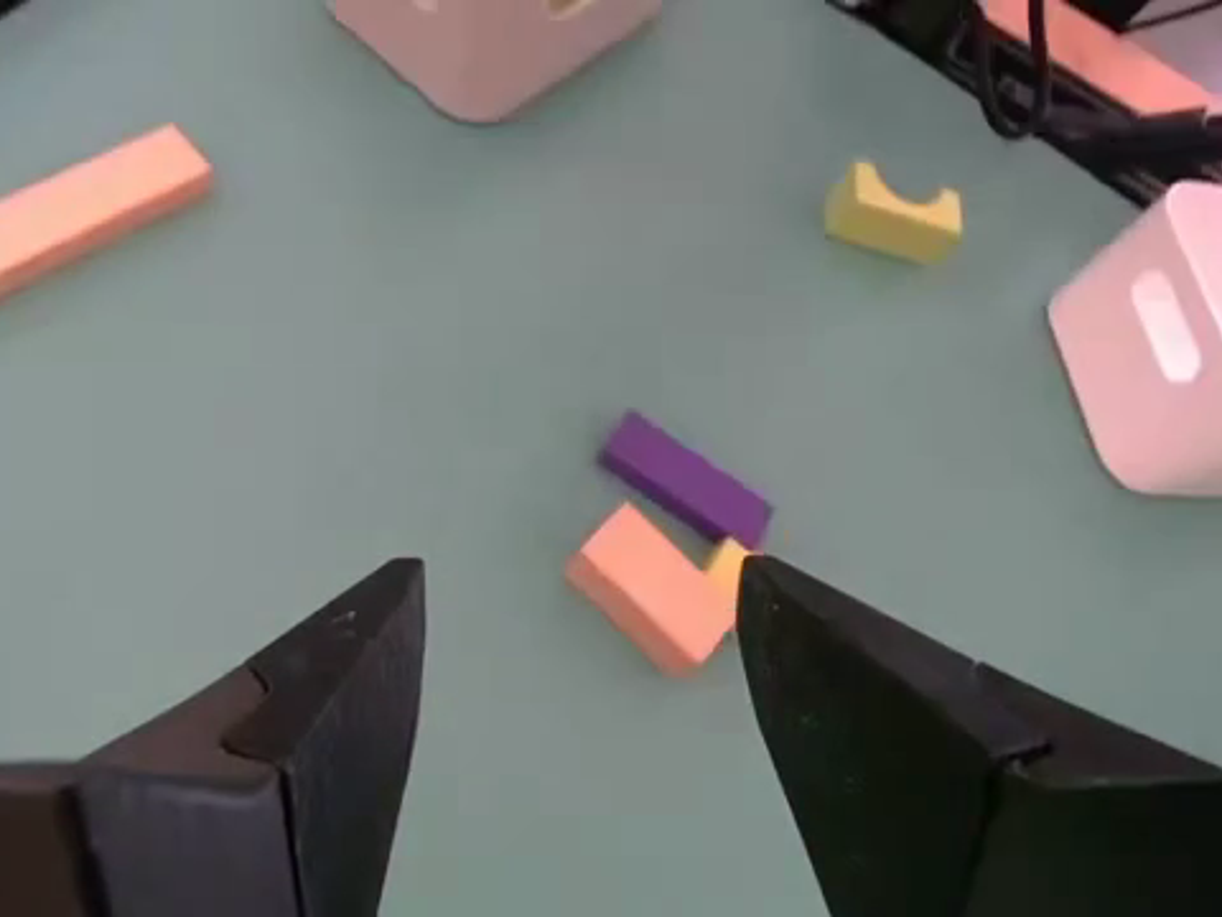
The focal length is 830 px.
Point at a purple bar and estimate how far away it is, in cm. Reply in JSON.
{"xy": [686, 477], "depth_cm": 34.9}
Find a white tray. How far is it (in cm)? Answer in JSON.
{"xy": [1192, 332], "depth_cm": 37.2}
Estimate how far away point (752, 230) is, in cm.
42.9
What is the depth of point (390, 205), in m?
0.385
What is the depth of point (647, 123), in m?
0.444
